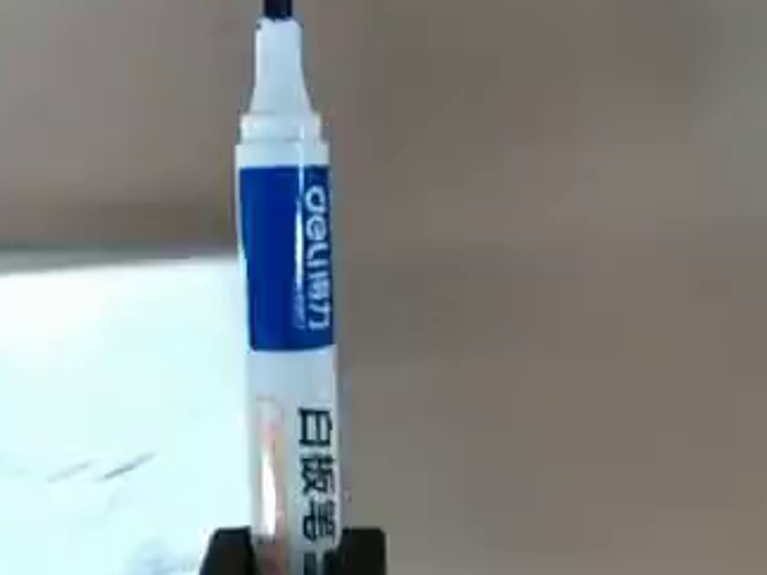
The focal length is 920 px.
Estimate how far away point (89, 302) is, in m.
0.279
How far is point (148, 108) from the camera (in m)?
0.253
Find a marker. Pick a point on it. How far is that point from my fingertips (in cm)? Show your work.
Where the fingertips would meet: at (304, 566), depth ≈ 15.6 cm
Marker: at (281, 155), depth ≈ 13.7 cm
Forward = object depth - fingertip depth = 13.7 - 15.6 = -1.9 cm
Right of the fingertips ≈ -0.2 cm
Down from the fingertips ≈ -6.8 cm
Distance = sqrt(forward^2 + right^2 + down^2) = sqrt((-1.9)^2 + (-0.2)^2 + (-6.8)^2) = 7.1 cm
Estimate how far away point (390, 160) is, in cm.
24.2
